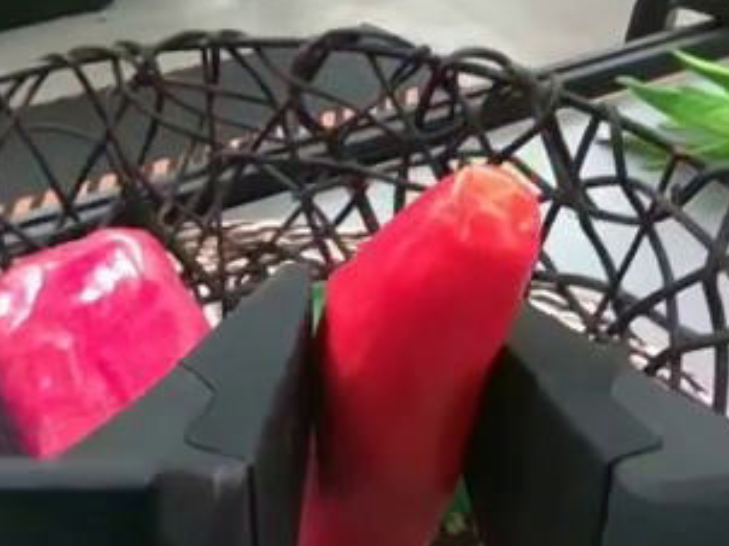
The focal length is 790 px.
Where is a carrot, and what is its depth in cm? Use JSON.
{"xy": [409, 351], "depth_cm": 7.9}
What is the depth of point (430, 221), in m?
0.08
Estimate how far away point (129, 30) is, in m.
2.44
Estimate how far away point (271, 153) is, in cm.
27.9
